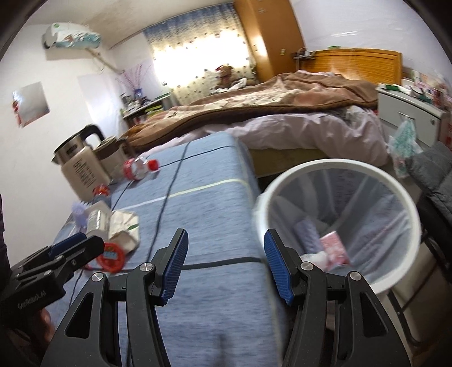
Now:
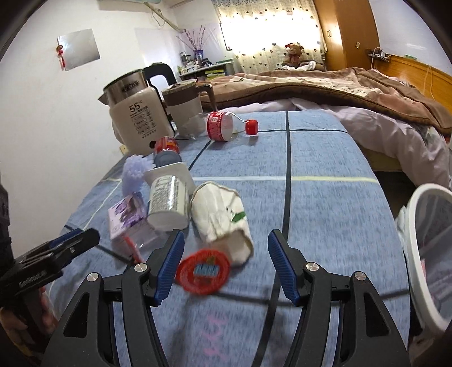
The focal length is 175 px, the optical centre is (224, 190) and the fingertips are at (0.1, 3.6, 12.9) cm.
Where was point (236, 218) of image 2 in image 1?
[130, 228]
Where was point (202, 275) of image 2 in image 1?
[108, 257]
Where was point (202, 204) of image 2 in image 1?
[112, 223]
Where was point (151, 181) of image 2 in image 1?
[88, 215]
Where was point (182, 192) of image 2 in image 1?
[103, 218]
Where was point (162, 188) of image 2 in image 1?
[92, 218]
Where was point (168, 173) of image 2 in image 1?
[96, 209]
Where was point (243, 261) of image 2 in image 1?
[130, 250]
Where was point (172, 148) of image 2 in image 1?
[103, 192]
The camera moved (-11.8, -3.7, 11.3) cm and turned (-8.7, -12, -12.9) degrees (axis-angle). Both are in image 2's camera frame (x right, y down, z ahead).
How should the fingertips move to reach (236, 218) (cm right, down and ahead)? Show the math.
Match in image 1: (130, 228)
Lens distortion: too large to triangulate
Depth ≈ 17.5 cm
Right of the camera = (x - centre x) * depth / focal length = (236 - 224) * 17.5 / 175 = 1.2 cm
Down from the camera = (y - centre y) * depth / focal length = (218 - 190) * 17.5 / 175 = 2.8 cm
From the fingertips = (right, down, depth) - fingertips = (1.2, 2.8, 17.5) - (0.1, 3.6, 12.9) = (1.1, -0.8, 4.6) cm
If I closed now, would that point be between the fingertips? no
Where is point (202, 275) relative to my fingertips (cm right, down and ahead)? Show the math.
Match in image 1: (108, 257)
Lens distortion: too large to triangulate
Depth ≈ 12.6 cm
Right of the camera ≈ -1.8 cm
Down from the camera ≈ 6.7 cm
From the fingertips = (right, down, depth) - fingertips = (-1.8, 6.7, 12.6) - (0.1, 3.6, 12.9) = (-1.9, 3.1, -0.3) cm
If I closed now, would that point be between the fingertips? no
